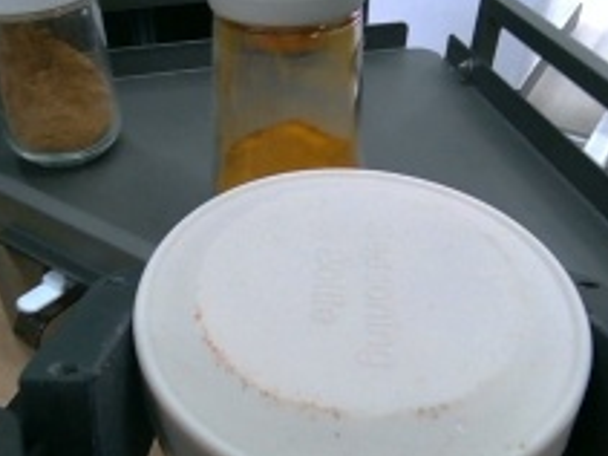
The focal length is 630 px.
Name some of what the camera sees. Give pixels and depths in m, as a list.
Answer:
- grey-white lid [364, 359]: 0.071 m

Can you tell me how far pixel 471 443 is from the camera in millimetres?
63

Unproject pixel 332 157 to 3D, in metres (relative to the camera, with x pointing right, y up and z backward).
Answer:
(0.011, 0.026, -0.235)

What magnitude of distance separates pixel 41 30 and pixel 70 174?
0.237 ft

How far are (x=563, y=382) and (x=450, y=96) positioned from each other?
330 mm

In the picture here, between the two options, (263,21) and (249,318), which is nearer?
(249,318)

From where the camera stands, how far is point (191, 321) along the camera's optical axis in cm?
7.6

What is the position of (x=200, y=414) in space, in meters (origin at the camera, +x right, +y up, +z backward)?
(-0.011, -0.020, -0.066)

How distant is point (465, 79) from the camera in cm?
39.7

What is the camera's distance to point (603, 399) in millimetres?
78

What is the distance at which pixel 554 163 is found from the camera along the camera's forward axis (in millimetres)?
319

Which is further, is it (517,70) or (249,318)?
(517,70)

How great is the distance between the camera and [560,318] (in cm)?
7.8

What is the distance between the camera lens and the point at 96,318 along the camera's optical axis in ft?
0.262

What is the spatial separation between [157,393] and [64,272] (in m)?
0.213

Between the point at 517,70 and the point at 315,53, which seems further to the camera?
the point at 517,70

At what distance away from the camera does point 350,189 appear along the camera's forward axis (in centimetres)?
9.7

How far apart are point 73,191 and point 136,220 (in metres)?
0.042
